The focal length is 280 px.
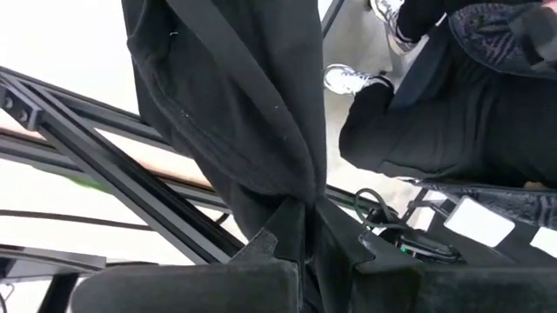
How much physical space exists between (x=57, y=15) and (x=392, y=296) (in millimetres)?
322

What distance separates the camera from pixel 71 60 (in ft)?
0.85

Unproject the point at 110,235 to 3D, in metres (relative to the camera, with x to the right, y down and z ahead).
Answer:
(-0.213, 0.094, 0.348)

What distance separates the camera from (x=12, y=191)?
0.28m

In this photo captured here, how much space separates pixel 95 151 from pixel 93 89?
0.396ft

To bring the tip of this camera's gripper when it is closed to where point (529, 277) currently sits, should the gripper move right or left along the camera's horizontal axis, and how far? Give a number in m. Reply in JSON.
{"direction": "right", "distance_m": 0.021}

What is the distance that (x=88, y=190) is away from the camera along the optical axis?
1.011 ft

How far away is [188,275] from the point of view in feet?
0.12

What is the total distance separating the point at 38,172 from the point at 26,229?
0.08 m

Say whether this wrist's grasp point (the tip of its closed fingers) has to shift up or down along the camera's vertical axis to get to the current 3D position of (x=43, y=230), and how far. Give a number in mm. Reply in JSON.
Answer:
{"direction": "down", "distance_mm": 61}

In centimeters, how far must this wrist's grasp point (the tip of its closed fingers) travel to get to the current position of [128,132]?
25.9

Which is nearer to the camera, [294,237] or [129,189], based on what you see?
[294,237]

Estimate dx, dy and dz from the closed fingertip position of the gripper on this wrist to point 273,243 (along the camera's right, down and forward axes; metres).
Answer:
(-0.012, 0.001, -0.042)

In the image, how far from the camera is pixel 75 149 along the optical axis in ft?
0.64

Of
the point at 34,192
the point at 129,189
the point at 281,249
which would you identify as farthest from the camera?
the point at 34,192

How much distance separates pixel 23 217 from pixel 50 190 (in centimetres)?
4.6

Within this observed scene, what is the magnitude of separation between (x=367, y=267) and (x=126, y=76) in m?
0.30

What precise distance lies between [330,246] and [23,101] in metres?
0.25

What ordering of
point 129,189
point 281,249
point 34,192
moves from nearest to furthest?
point 281,249 < point 129,189 < point 34,192

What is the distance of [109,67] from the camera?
271 millimetres

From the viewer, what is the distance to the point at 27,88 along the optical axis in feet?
0.73

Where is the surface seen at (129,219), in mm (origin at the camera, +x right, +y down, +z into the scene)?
(-187, 74, 344)

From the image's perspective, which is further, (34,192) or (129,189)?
(34,192)

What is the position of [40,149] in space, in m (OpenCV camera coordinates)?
(-0.230, -0.009, 0.267)

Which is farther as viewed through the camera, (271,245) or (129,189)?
(129,189)

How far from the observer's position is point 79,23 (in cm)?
24.8

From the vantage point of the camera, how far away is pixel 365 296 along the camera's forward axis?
0.05m
